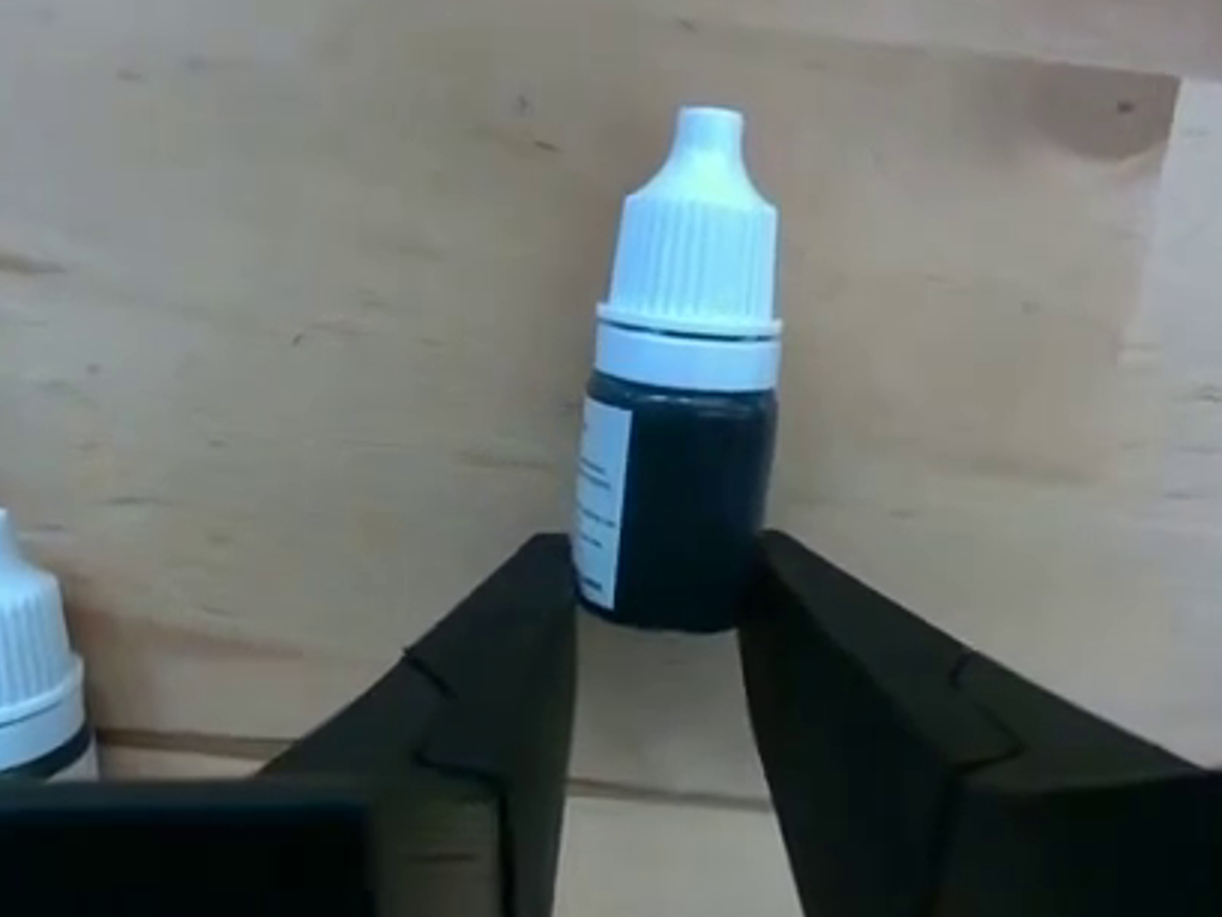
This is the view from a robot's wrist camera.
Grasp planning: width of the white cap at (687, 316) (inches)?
roughly 0.6 inches

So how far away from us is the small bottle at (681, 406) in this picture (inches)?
roughly 3.3 inches

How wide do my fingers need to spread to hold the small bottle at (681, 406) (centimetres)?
roughly 1.6 centimetres

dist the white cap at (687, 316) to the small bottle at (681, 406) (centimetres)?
roughly 0.8 centimetres

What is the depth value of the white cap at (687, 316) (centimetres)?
roughly 8.5 centimetres

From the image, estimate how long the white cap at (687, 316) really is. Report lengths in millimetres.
roughly 25 millimetres

